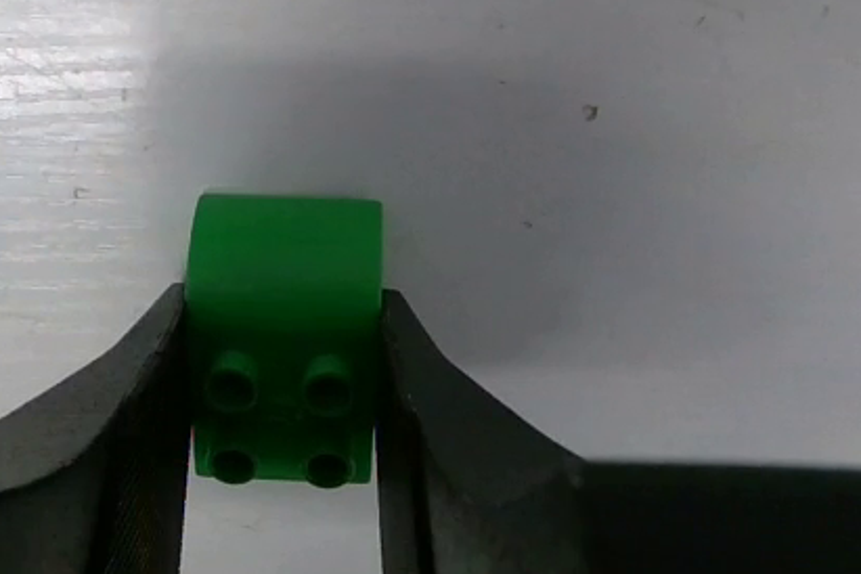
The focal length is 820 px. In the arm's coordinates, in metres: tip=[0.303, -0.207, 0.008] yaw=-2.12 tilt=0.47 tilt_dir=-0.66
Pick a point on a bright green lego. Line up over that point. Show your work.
Bright green lego: at (285, 267)
Spot straight below the gripper: (289, 301)
Error right in the image ≈ 0.000 m
Error up in the image ≈ 0.016 m
Image right, in the arm's axes = (cos(yaw), sin(yaw)) = (cos(-2.12), sin(-2.12)) = (-0.522, -0.853)
Image up, in the arm's axes = (-sin(yaw), cos(yaw)) = (0.853, -0.522)
Move = error right × image right + error up × image up = 0.000 × (-0.522, -0.853) + 0.016 × (0.853, -0.522) = (0.014, -0.008) m
New position = tip + move = (0.303, -0.207) + (0.014, -0.008) = (0.317, -0.215) m
Distance to move = √(0.014² + (-0.008)²) = 0.016 m
Already lined up (within 0.02 m)? 0.016 < 0.02, so yes
